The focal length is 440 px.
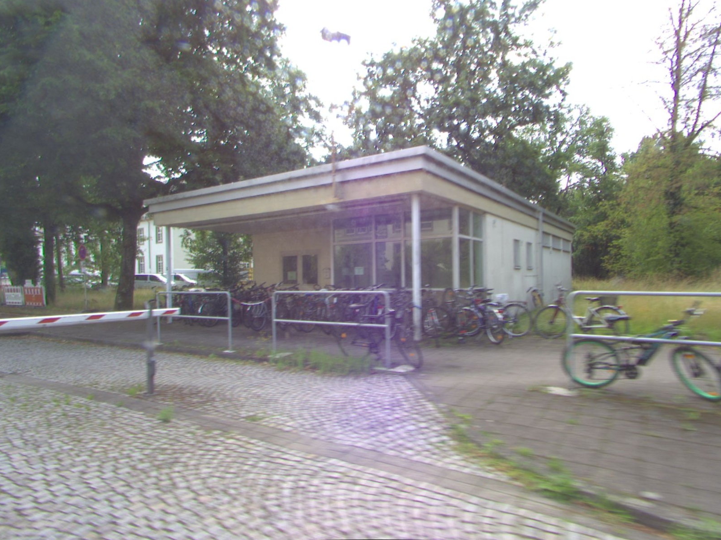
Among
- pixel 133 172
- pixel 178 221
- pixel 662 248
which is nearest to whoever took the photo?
pixel 178 221

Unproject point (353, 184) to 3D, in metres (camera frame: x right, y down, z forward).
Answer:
(-0.15, -1.83, 9.86)

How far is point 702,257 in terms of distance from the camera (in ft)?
70.5

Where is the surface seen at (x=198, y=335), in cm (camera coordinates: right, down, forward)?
(-406, 159, 1122)

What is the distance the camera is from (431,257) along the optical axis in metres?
15.8

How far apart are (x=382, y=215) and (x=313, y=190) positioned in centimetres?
223

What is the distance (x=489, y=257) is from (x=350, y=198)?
4703 mm

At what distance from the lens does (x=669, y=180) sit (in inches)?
920

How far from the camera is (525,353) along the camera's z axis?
25.4 feet

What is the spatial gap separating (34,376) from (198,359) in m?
2.67

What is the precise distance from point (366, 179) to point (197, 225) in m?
6.81

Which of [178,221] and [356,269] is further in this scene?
[178,221]

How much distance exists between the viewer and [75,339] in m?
12.0

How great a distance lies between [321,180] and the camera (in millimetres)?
10321

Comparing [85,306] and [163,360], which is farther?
[85,306]

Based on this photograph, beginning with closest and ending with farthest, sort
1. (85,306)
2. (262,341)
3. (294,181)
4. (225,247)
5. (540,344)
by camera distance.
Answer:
1. (540,344)
2. (262,341)
3. (294,181)
4. (85,306)
5. (225,247)

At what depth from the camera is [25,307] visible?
2393 cm

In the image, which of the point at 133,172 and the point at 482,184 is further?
the point at 133,172

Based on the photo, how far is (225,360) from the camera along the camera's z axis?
8455 mm

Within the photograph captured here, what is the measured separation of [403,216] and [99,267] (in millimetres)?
41054

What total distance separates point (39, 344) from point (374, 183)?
9.55 meters

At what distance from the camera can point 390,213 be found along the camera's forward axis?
38.4 ft

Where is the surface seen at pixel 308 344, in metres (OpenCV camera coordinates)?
(-1.08, 1.51, 9.33)
